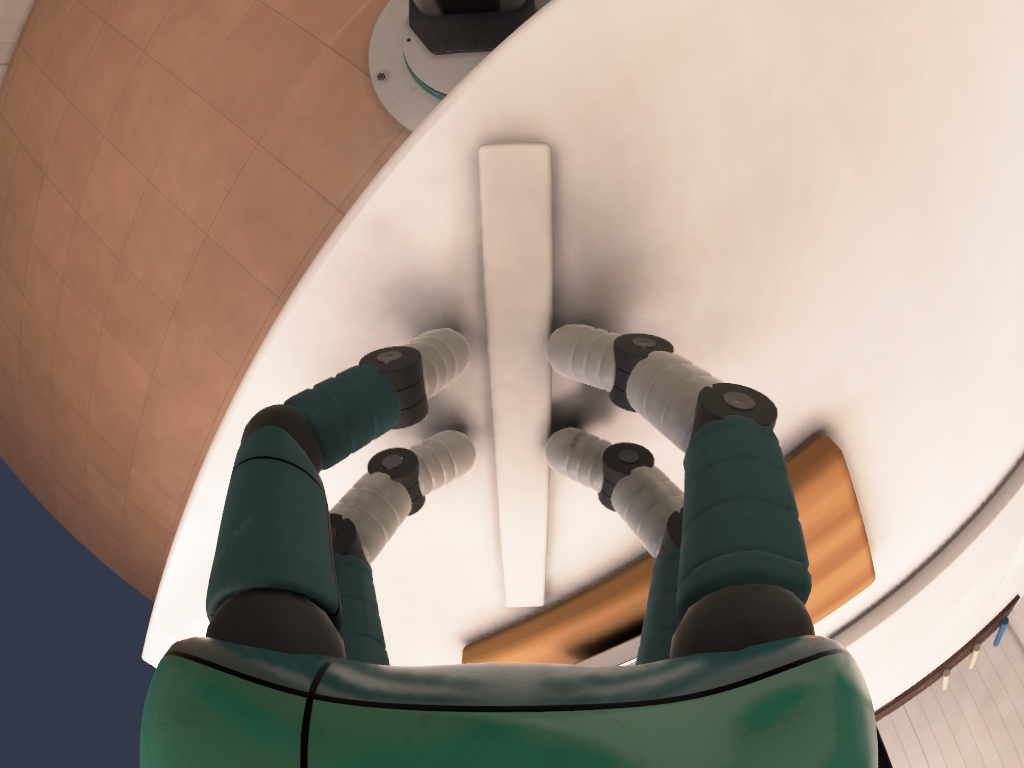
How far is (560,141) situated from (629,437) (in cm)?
10.3

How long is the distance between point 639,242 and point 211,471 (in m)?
0.201

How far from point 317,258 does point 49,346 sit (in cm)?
214.0

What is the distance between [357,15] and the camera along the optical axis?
0.687 m

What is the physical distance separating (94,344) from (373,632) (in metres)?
1.842

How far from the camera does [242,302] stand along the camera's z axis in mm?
1020

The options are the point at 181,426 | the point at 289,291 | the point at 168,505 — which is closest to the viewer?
the point at 289,291

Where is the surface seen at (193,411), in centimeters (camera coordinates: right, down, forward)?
(-110.3, 9.5, 118.9)

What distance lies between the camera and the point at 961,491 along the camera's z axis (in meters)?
0.188

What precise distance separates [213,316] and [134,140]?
636mm

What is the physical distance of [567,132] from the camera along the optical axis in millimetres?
104

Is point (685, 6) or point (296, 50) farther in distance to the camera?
point (296, 50)

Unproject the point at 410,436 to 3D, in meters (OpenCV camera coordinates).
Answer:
(-0.037, 0.019, 0.151)

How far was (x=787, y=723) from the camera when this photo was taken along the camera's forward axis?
0.022 meters

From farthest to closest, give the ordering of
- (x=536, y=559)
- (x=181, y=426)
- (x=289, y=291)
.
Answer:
(x=181, y=426) > (x=289, y=291) > (x=536, y=559)

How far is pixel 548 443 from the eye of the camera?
0.139 metres

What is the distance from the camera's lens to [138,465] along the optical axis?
132.1 cm

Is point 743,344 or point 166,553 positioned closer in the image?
point 743,344

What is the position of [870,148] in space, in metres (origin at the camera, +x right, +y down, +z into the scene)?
(0.128, -0.084, 0.097)

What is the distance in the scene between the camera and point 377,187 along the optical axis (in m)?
0.111

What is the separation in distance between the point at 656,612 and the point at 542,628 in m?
0.136

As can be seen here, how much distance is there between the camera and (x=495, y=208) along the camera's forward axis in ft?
0.357

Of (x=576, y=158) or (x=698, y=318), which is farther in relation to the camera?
(x=698, y=318)
